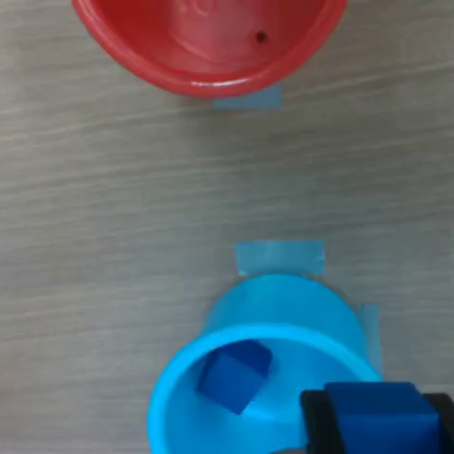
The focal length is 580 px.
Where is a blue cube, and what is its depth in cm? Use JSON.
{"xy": [384, 418], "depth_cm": 14.5}
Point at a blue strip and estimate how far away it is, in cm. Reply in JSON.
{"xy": [257, 257], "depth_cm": 28.7}
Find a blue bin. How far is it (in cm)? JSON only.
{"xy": [310, 330], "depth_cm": 21.5}
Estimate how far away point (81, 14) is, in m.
0.186
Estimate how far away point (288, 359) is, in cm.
29.8
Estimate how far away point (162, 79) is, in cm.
19.3
